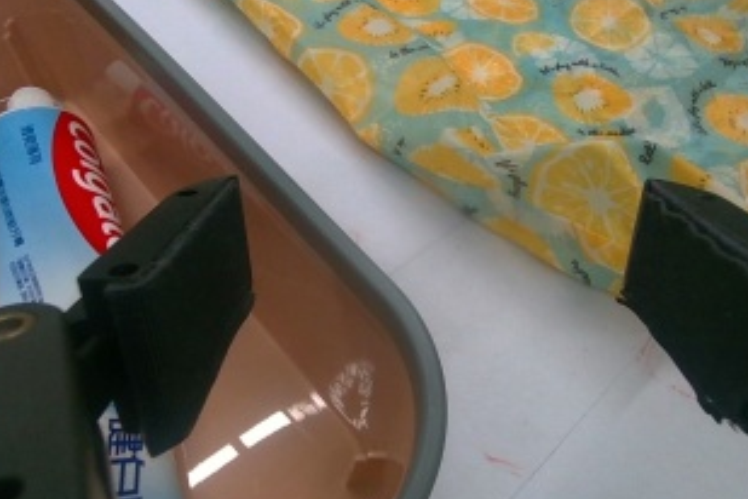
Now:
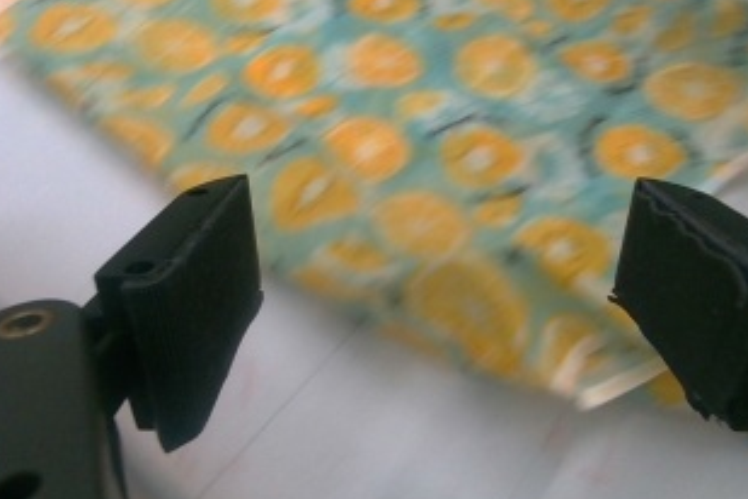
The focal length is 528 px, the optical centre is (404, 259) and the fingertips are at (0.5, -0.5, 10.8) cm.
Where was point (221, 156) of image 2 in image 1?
[352, 45]
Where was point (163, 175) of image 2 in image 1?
[297, 51]
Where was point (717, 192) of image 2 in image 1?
out of view
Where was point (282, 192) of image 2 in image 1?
[410, 83]
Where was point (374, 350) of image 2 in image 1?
[482, 239]
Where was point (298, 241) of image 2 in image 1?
[425, 124]
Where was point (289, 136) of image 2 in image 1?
[415, 41]
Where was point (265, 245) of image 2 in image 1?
[388, 129]
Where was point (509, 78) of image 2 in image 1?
[623, 35]
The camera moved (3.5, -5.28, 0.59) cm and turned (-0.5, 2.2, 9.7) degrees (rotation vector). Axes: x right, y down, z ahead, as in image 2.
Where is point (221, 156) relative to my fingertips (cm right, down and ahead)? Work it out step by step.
In image 1: (352, 45)
Lens distortion: small
Corrected for the turn = (352, 45) rotated by (0.5, -2.2, -9.7) degrees = (295, 52)
Shift in y = 52 - 156 = -104 px
Pixels from centre = 52 - 259 = -207 px
Depth = (focal length × move down - pixels from centre × move ahead) / shift = (528 × (-5.28) - (-207) × 0.59) / (-104) = (-2787.84 - (-122.13)) / (-104) = -2665.71 / (-104) = 25.6 cm
Right of the camera = (x - centre x) × depth / focal length = (221 - 404) × 25.6 / 528 = -8.9 cm
Down from the camera = (y - centre y) × depth / focal length = (156 - 259) × 25.6 / 528 = -5.0 cm
From the fingertips = (right, down, depth) - fingertips = (-8.9, -5.0, 25.6) - (0.5, -0.5, 10.8) = (-9.4, -4.5, 14.8) cm
Between the fingers? no
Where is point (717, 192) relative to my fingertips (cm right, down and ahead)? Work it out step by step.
In image 1: out of view, so can't triangulate
Depth ≈ 28.2 cm
Right of the camera ≈ 16.9 cm
Down from the camera ≈ -3.6 cm
From the fingertips = (right, down, depth) - fingertips = (16.9, -3.6, 28.2) - (0.5, -0.5, 10.8) = (16.4, -3.1, 17.4) cm
Between the fingers? no
